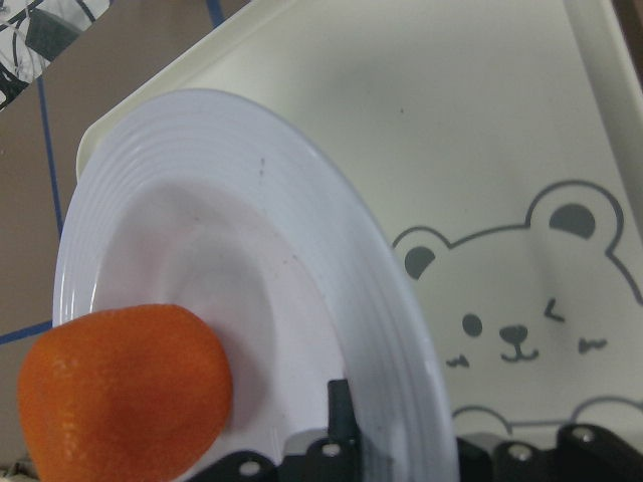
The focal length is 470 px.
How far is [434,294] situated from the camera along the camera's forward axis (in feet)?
0.746

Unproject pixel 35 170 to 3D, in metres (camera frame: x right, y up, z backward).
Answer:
(-0.286, 0.070, -0.462)

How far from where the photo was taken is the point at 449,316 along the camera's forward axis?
22.3cm

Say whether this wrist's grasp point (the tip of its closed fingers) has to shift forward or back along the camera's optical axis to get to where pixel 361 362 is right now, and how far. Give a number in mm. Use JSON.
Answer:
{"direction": "back", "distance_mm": 44}

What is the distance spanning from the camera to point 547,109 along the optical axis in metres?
0.198

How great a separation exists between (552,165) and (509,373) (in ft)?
0.303

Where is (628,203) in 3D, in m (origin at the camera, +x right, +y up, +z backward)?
(0.119, 0.015, -0.182)

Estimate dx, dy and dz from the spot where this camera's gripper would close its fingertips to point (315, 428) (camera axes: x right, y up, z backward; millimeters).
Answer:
(-15, -12, -13)

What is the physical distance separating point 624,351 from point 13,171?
0.554m

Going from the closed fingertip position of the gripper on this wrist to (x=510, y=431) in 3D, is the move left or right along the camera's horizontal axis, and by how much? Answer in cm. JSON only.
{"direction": "right", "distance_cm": 7.2}

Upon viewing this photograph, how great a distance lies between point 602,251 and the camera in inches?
7.36

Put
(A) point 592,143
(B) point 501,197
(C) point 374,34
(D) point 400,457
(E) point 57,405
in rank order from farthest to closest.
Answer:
(C) point 374,34 > (B) point 501,197 > (A) point 592,143 > (E) point 57,405 > (D) point 400,457

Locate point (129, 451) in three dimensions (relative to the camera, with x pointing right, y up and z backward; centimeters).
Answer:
(-6.5, -7.1, -15.6)

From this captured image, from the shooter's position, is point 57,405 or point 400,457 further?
point 57,405

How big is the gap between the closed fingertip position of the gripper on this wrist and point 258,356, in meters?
0.047

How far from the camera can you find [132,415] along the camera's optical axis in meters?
0.159

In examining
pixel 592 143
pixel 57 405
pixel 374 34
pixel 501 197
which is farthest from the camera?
pixel 374 34

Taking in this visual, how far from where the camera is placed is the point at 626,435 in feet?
0.600

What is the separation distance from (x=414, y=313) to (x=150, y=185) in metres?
0.120

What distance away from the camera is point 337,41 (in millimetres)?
256

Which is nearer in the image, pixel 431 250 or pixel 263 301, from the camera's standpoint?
pixel 263 301

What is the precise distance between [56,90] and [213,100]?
375 millimetres

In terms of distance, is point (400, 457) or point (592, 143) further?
point (592, 143)

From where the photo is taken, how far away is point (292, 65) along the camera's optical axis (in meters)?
0.274

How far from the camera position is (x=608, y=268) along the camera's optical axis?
18.6cm

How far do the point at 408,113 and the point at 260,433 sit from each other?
163mm

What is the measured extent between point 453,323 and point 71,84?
1.288 ft
